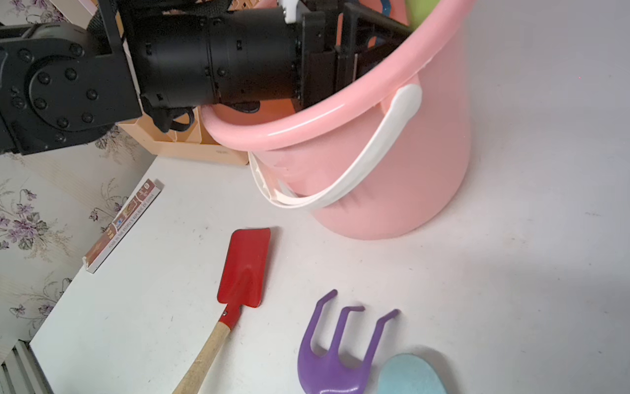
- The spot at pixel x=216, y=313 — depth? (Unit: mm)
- 380 mm.
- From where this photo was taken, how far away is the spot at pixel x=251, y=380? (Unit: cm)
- 31.3 cm.
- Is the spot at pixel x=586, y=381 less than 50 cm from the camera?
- Yep.
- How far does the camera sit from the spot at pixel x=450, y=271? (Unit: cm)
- 29.9 cm.
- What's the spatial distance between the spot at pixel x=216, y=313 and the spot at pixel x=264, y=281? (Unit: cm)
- 7.2 cm.
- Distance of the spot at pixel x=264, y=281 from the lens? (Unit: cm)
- 37.8 cm.
